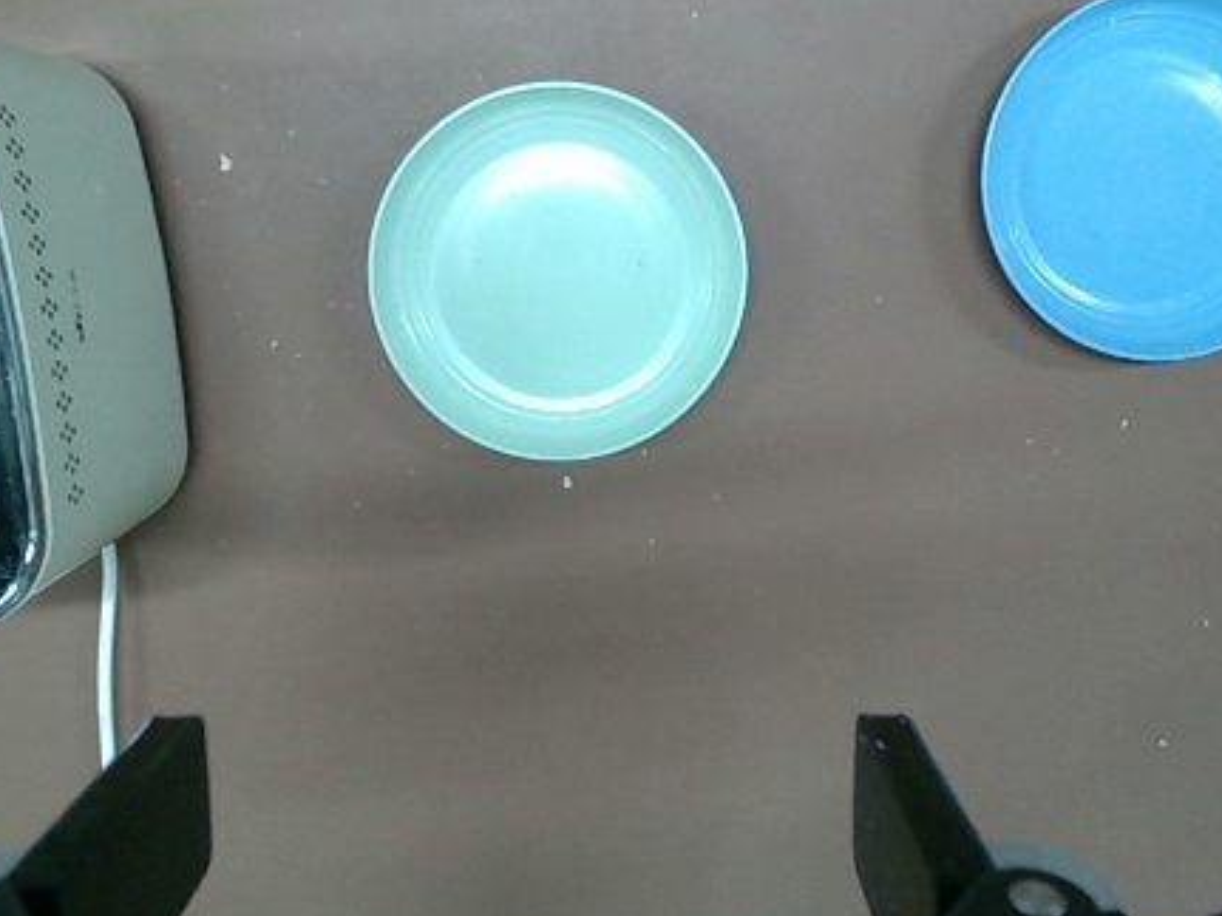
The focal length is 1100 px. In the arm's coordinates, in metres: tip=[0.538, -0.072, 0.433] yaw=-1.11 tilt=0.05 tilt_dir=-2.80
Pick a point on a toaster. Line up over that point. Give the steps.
Toaster: pixel (7, 148)
Going straight down, the gripper lands at: (590, 330)
Gap right in the picture ≈ -0.228 m
Gap up in the picture ≈ 0.099 m
Picture right, in the arm's axes = (cos(yaw), sin(yaw)) = (cos(-1.11), sin(-1.11)) = (0.445, -0.896)
Picture up, in the arm's axes = (-sin(yaw), cos(yaw)) = (0.896, 0.445)
Move = gap right · picture right + gap up · picture up = -0.228 · (0.445, -0.896) + 0.099 · (0.896, 0.445) = (-0.013, 0.248) m
New position = tip + move = (0.538, -0.072) + (-0.013, 0.248) = (0.525, 0.176) m
Length of the move = √((-0.013)² + 0.248²) = 0.248 m
Lined up before moving (within 0.02 m)? 0.248 ≥ 0.02, so no
